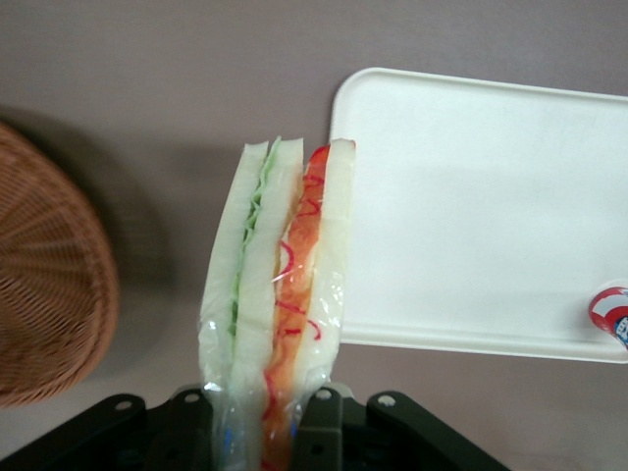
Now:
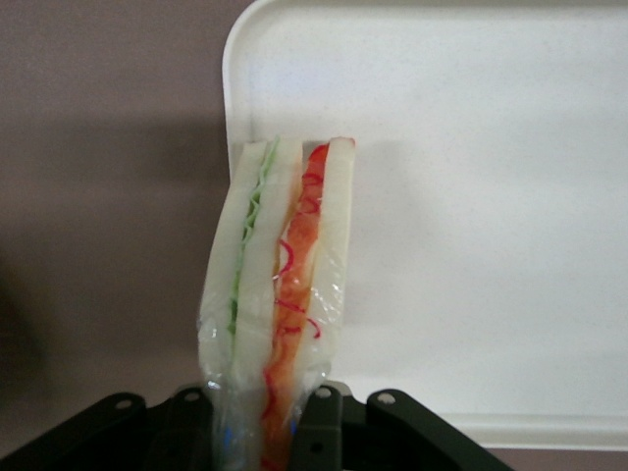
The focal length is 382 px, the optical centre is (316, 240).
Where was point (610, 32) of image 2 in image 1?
[541, 107]
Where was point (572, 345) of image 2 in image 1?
[515, 289]
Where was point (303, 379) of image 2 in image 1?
moved
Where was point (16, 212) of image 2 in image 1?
[182, 175]
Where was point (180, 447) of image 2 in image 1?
on the gripper
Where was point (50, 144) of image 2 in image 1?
[215, 135]
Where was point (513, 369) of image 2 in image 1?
[479, 303]
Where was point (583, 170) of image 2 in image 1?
[525, 180]
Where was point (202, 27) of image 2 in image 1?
[322, 79]
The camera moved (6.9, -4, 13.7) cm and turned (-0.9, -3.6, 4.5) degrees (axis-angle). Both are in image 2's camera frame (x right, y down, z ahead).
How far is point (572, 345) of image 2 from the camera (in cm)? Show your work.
Same point in image 1: (515, 289)
Lens distortion: small
With the camera's turn undone = (515, 289) rotated by (0.9, 3.6, -4.5) degrees = (549, 267)
Parallax in y = 267 - 345 = -78 px
Pixels from centre = 267 - 240 = 27 px
Depth = (focal length * move down - pixels from centre * move ahead) / parallax = (382 * (-4) - 27 * 13.7) / (-78) = (-1528 - 369.9) / (-78) = -1897.9 / (-78) = 24.3 cm
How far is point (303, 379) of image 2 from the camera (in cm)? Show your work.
Same point in image 1: it moved, so can't triangulate
Depth by eye ~ 11.4 cm
